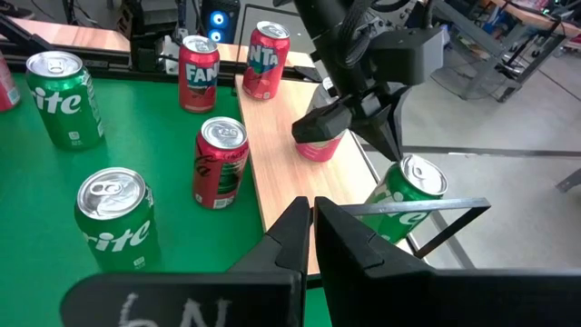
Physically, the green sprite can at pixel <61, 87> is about 12.9 centimetres in length.
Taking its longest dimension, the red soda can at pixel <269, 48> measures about 12.7 centimetres.
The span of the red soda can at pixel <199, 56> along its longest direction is 12.6 centimetres.
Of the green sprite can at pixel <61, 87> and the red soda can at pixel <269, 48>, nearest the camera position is the green sprite can.
